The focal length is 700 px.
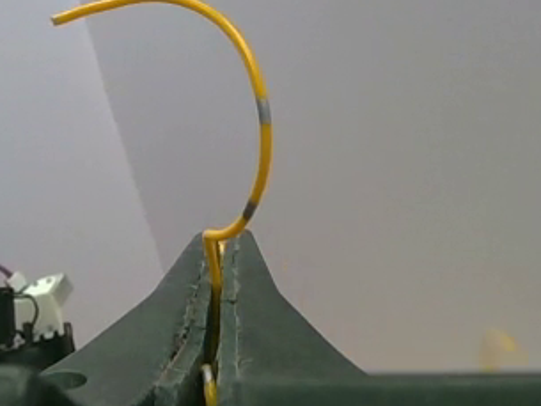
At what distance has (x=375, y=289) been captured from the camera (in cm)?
92.2

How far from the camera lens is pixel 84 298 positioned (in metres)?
1.015

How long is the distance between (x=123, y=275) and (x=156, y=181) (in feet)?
0.523

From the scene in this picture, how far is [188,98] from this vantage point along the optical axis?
103.0 cm

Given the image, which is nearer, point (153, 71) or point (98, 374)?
point (98, 374)

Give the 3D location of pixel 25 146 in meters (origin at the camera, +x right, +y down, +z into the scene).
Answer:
(-0.346, -0.080, 0.976)

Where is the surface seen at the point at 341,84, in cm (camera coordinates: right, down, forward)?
(8.8, -14.8, 87.1)

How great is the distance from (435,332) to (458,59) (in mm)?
336

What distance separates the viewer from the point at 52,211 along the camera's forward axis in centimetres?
99.5

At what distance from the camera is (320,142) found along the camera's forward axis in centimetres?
91.5

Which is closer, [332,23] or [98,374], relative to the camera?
[98,374]

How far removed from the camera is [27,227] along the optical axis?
96.4cm

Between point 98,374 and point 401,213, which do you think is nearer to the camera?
point 98,374

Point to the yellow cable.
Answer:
(261,91)

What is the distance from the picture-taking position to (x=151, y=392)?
2.72 inches

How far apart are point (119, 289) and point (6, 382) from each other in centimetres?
105.9

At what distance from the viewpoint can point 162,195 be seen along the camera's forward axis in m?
1.125

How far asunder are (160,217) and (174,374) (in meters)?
1.059
